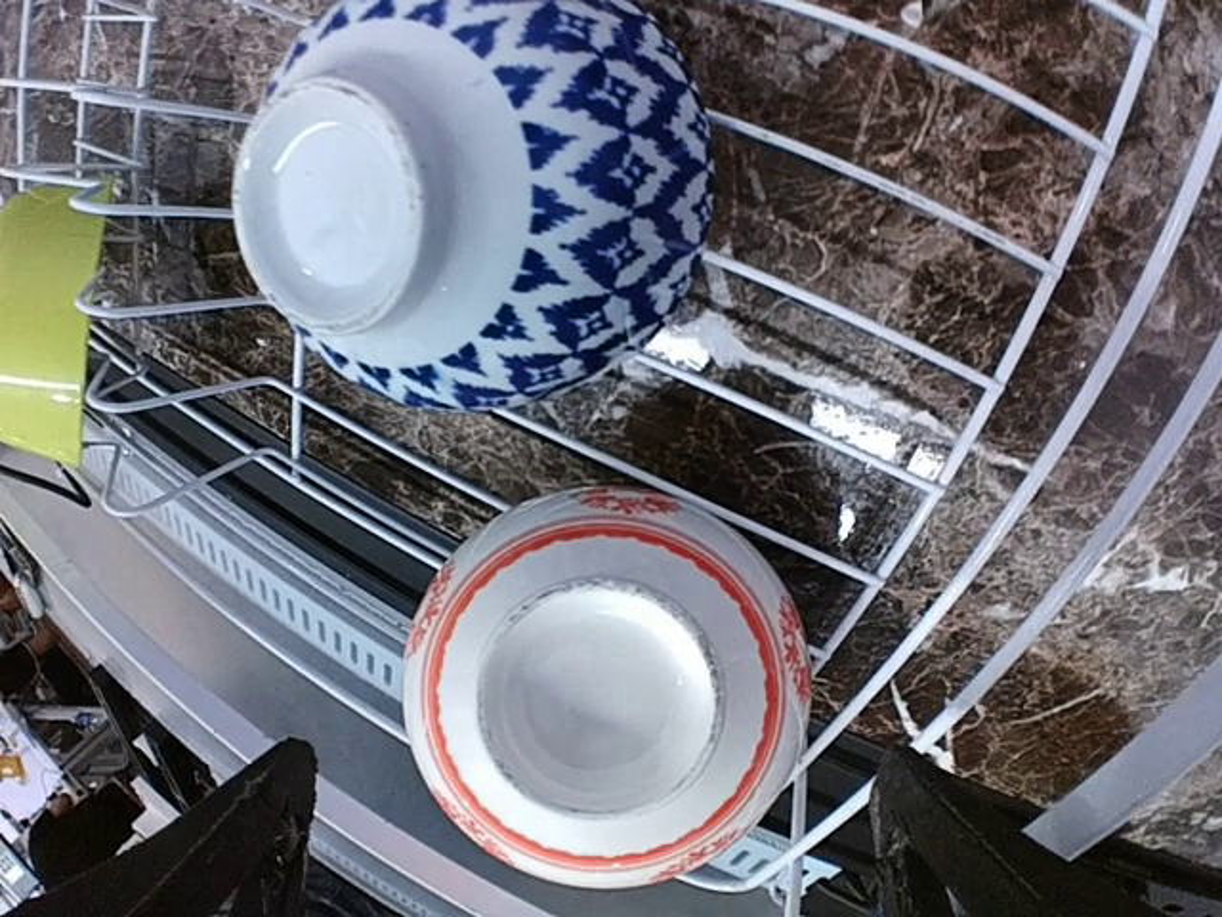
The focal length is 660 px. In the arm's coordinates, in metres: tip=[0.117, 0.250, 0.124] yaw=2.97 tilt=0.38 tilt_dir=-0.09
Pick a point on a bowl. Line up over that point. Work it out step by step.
Bowl: at (608, 679)
Going straight down, the gripper lands at: (659, 659)
Error right in the image ≈ -0.009 m
Error up in the image ≈ -0.004 m
Image right, in the arm's axes = (cos(yaw), sin(yaw)) = (cos(2.97), sin(2.97)) = (-0.985, 0.171)
Image up, in the arm's axes = (-sin(yaw), cos(yaw)) = (-0.171, -0.985)
Move = error right × image right + error up × image up = -0.009 × (-0.985, 0.171) + (-0.004) × (-0.171, -0.985) = (0.010, 0.002) m
New position = tip + move = (0.117, 0.250) + (0.010, 0.002) = (0.127, 0.252) m
Distance to move = √(0.010² + 0.002²) = 0.010 m
Already lined up (within 0.02 m)? 0.010 < 0.02, so yes
